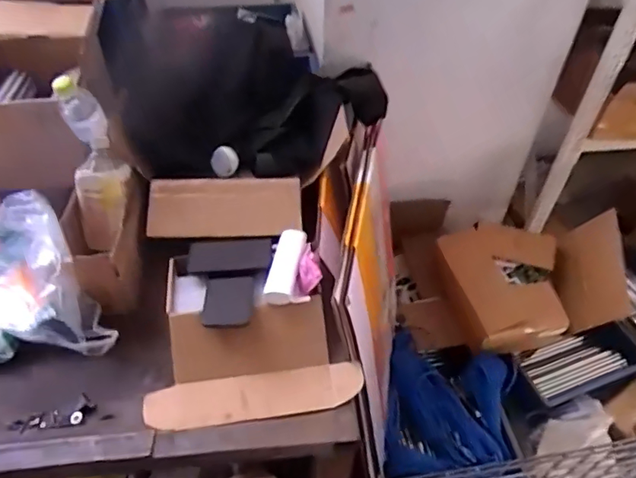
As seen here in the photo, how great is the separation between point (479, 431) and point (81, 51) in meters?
1.294

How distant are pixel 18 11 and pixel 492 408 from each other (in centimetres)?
157.7

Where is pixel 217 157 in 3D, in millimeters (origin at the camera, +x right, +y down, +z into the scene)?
(-198, -162, 1013)

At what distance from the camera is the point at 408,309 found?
1691 millimetres

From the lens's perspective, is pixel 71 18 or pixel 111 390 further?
pixel 71 18

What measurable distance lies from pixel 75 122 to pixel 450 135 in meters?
1.331

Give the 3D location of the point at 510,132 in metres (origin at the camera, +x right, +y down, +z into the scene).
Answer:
(0.690, -0.382, 1.829)

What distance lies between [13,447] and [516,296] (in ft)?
4.237

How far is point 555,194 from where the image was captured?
1.730 m

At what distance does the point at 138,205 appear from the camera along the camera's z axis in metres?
0.963

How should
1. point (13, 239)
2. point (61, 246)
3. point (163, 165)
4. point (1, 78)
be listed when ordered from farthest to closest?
point (1, 78) → point (163, 165) → point (13, 239) → point (61, 246)

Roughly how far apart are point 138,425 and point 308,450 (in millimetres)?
273

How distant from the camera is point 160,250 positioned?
0.969 meters

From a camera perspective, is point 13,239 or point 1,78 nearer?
point 13,239

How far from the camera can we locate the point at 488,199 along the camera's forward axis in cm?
194.3

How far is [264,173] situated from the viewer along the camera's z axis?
1066 millimetres

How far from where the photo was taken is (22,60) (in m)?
1.100

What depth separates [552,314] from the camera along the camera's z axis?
4.797 feet

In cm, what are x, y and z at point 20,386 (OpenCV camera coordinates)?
(-49.4, 24.5, 85.1)

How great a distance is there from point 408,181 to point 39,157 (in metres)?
1.326

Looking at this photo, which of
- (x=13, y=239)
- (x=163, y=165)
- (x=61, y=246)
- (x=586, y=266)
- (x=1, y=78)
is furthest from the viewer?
(x=586, y=266)

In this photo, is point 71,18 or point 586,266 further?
point 586,266

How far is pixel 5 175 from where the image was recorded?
101.4 cm
